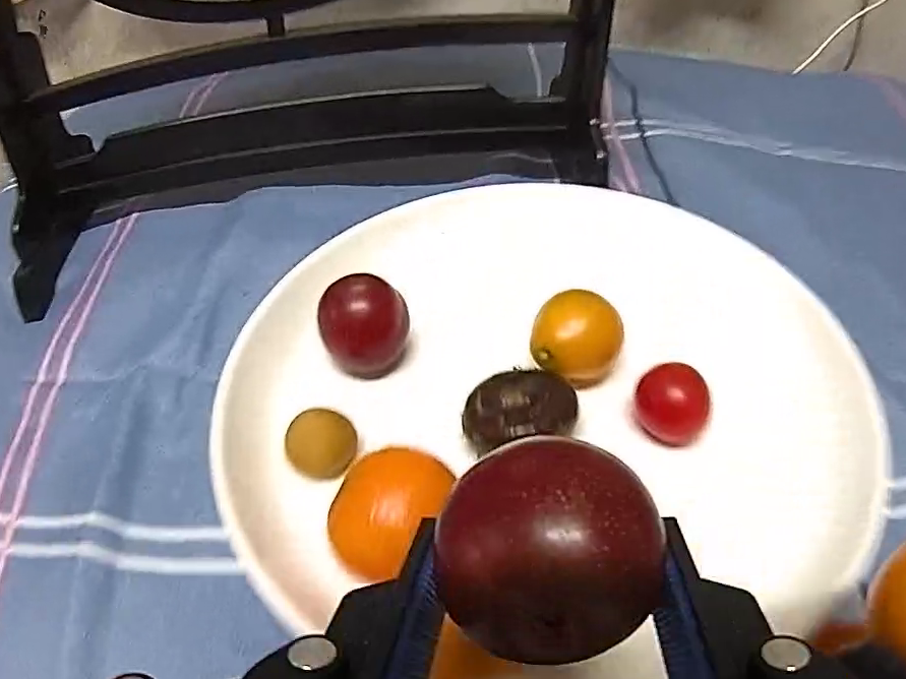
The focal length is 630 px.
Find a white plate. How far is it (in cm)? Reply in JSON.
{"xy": [778, 495], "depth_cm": 22.9}
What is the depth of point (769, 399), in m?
0.259
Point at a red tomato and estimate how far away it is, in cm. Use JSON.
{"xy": [670, 394], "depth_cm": 23.1}
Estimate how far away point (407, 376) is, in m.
0.261
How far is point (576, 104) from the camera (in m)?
0.335
